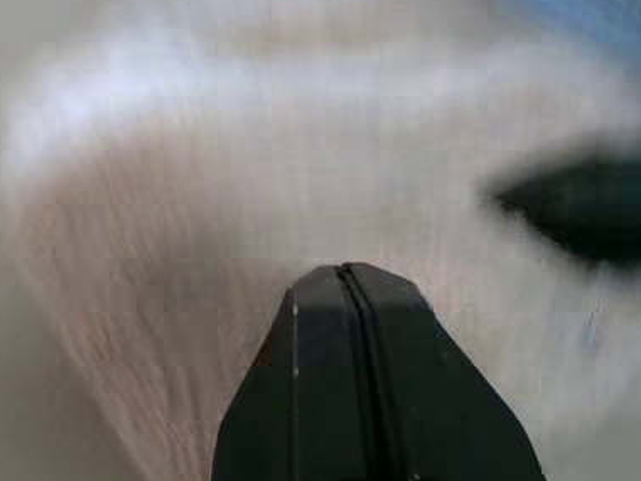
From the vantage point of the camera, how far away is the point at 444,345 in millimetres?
71

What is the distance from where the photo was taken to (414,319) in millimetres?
73

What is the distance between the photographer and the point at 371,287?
0.266ft

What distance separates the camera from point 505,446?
62mm

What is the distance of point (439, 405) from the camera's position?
0.06 meters

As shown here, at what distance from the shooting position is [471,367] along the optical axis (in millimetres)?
69

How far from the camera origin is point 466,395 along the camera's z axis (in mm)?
66
